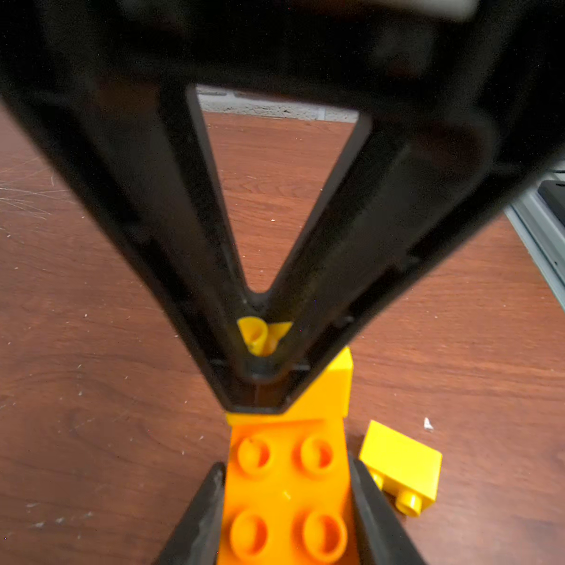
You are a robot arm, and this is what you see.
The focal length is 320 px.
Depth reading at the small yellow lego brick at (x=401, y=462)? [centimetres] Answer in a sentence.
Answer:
The camera's distance to the small yellow lego brick at (x=401, y=462) comes out to 13.1 centimeters.
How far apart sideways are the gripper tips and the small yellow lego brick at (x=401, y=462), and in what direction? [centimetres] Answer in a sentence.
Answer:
The lateral move that lines the hand up with the small yellow lego brick at (x=401, y=462) is 4.6 centimeters right.
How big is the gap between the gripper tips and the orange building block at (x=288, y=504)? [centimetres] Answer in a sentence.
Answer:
The orange building block at (x=288, y=504) sits 1.3 centimeters from the gripper's fingertips.
